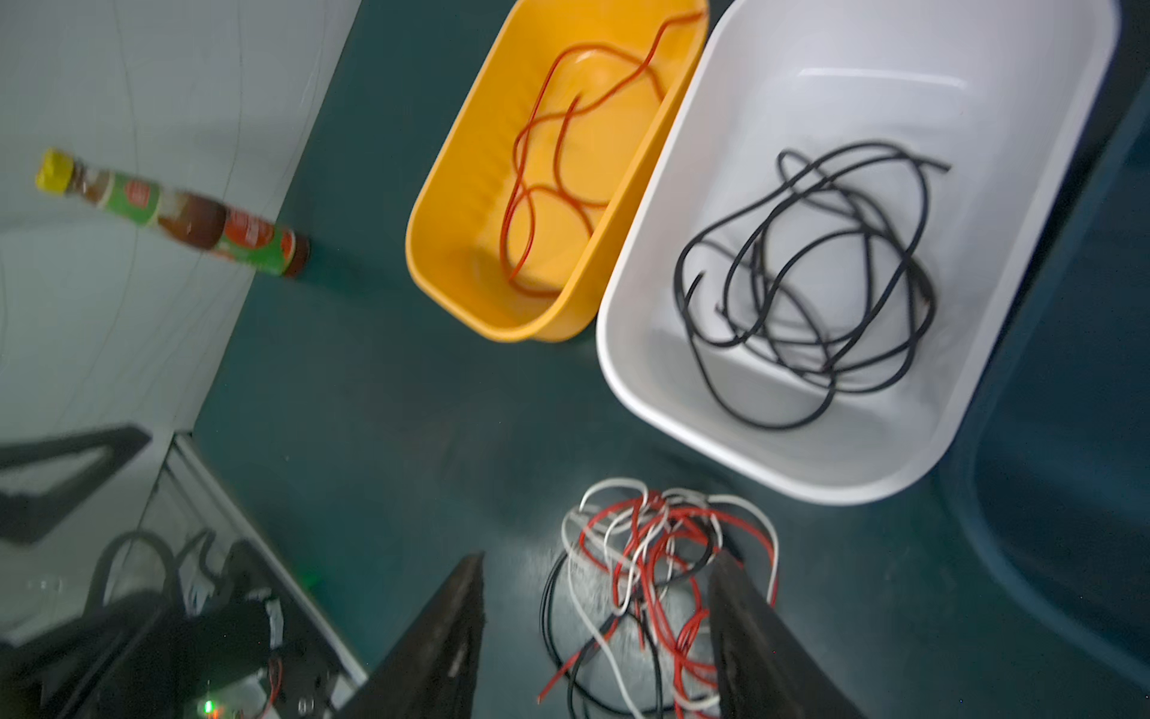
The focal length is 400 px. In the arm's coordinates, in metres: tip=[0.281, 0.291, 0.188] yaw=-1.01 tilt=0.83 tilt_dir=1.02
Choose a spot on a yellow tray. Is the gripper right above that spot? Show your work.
Yellow tray: pixel (613, 143)
Where the gripper would land: (711, 507)
Gap right in the picture ≈ -0.058 m
Gap up in the picture ≈ 0.253 m
Picture right, in the arm's axes = (cos(yaw), sin(yaw)) = (cos(-1.01), sin(-1.01)) = (0.532, -0.847)
Picture up, in the arm's axes = (-sin(yaw), cos(yaw)) = (0.847, 0.532)
Move = gap right * picture right + gap up * picture up = -0.058 * (0.532, -0.847) + 0.253 * (0.847, 0.532) = (0.183, 0.184) m
Target = tip + move = (0.281, 0.291) + (0.183, 0.184) = (0.464, 0.475) m
Distance to move = sqrt(0.183^2 + 0.184^2) = 0.260 m
Lined up (within 0.02 m)? 0.260 >= 0.02, so no
